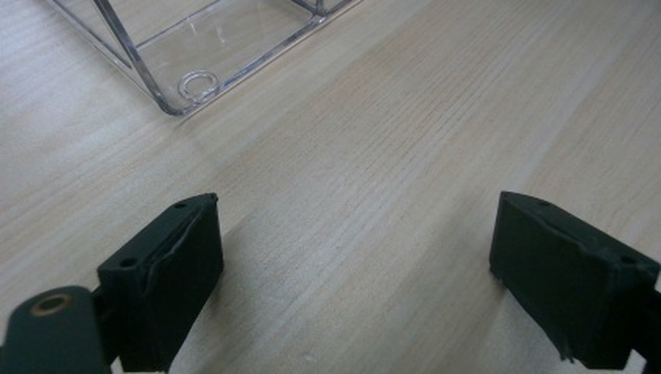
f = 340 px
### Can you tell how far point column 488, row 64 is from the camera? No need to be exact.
6 inches

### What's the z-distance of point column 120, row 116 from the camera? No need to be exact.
6 inches

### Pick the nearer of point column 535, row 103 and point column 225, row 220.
point column 225, row 220

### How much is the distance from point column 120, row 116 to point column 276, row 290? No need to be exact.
4 inches

